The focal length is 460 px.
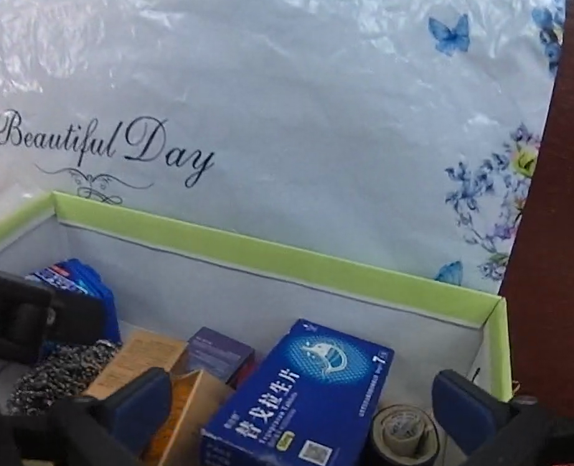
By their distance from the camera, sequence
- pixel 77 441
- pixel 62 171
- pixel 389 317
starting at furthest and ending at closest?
pixel 62 171 > pixel 389 317 > pixel 77 441

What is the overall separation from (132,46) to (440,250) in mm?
191

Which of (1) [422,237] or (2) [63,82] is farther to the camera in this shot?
(2) [63,82]

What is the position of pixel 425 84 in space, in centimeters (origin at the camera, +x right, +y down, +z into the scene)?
(6.1, -6.6, 19.2)

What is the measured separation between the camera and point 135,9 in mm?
215

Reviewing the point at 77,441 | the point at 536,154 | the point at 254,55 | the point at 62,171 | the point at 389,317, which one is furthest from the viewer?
the point at 62,171

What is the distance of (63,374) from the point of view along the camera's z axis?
0.210 metres

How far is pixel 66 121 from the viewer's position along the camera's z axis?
0.835ft

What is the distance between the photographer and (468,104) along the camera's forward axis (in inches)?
7.46

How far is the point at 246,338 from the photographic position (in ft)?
0.883

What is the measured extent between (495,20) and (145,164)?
0.192m

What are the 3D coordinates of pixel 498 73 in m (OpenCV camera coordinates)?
(0.092, -0.071, 0.180)

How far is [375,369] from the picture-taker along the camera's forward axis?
21.6 centimetres

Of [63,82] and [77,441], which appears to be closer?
[77,441]

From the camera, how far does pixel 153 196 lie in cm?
25.7

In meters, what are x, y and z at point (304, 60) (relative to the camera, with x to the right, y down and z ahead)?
(0.008, -0.079, 0.203)

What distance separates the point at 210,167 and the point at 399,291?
4.56 inches

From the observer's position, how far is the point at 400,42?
188 mm

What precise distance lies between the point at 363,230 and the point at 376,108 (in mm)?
61

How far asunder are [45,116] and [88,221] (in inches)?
2.91

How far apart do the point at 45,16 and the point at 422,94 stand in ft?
0.720

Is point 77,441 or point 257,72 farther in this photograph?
point 257,72

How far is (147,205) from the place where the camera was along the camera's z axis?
0.260m
